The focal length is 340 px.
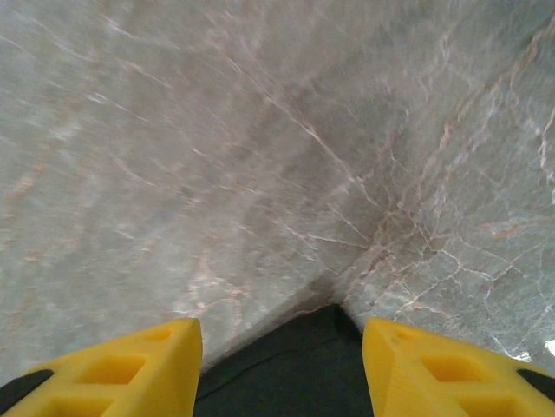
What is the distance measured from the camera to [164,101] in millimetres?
118

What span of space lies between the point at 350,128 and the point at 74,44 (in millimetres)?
103

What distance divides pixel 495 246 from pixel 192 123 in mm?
106

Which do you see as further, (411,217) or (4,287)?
(4,287)

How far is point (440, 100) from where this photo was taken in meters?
0.099

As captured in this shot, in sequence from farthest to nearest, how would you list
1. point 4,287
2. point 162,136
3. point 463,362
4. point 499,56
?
point 4,287 > point 162,136 > point 499,56 > point 463,362

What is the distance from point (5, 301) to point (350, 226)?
0.159 meters

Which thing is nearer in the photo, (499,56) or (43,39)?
(499,56)

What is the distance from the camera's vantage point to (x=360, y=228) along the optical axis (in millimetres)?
112

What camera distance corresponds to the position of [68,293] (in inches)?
5.70

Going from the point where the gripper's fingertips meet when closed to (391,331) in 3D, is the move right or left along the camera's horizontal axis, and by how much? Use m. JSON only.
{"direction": "right", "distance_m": 0.026}

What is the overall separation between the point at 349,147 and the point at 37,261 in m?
0.139

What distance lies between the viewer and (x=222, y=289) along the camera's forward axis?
0.419ft

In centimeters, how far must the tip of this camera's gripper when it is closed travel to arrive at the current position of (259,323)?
3.6

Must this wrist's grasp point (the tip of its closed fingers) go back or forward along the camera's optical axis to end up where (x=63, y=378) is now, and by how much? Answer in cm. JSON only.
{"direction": "back", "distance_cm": 3.2}

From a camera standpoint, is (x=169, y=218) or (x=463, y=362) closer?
(x=463, y=362)

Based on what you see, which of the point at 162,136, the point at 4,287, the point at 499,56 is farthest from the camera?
the point at 4,287

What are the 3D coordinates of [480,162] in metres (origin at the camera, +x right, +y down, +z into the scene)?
(0.060, -0.013, 0.100)

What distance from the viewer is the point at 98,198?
0.131 meters

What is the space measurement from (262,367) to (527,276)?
0.313ft

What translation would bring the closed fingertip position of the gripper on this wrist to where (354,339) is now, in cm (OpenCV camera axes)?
(2.5, 1.1, 2.3)

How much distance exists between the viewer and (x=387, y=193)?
10.8 cm

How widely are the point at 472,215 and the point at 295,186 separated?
5.6 centimetres

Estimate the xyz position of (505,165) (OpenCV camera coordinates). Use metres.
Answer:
(0.066, -0.012, 0.099)

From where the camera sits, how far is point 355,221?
11.2 cm

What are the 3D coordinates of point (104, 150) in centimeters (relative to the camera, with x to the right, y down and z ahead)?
(-6.6, -2.1, 12.7)

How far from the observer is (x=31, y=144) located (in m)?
0.133
